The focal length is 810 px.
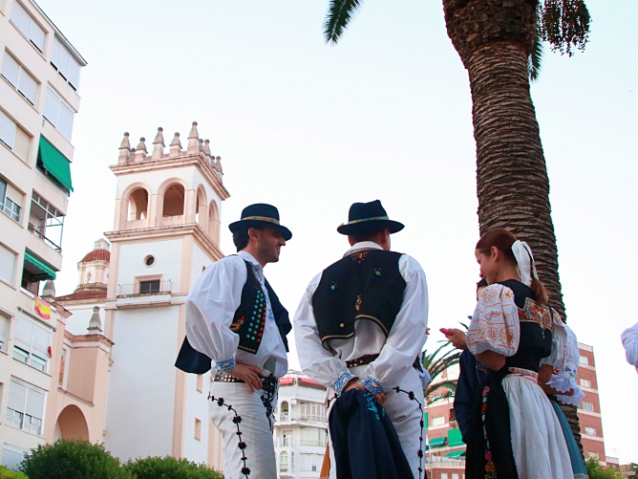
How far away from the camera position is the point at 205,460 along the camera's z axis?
49.2 metres

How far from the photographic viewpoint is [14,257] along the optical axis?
31.8 m

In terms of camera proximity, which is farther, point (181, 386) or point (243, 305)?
point (181, 386)

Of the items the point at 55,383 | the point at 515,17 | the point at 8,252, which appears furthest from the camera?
the point at 55,383

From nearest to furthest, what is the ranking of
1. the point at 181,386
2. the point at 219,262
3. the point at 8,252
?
the point at 219,262 < the point at 8,252 < the point at 181,386

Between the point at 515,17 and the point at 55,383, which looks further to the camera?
the point at 55,383

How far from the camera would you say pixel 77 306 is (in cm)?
5447

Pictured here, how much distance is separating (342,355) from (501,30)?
259 inches

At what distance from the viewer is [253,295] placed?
540 cm

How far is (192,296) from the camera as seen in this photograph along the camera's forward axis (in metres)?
5.06

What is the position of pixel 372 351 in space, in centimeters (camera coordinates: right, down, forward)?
(32, 66, 484)

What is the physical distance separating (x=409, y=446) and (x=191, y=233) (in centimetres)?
4763

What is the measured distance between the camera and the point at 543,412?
4818mm

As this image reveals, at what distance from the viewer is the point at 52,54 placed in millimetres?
36618

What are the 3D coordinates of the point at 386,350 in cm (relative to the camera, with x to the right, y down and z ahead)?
(37, 62, 459)

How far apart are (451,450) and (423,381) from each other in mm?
76768

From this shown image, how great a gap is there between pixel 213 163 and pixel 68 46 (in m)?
20.2

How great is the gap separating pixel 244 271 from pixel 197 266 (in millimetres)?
46835

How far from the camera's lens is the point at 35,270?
34097 mm

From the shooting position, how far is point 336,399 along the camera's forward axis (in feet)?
15.0

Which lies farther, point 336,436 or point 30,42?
point 30,42

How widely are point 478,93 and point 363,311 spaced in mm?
6103

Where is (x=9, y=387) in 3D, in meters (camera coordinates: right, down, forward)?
(-11.71, 5.61, 29.85)
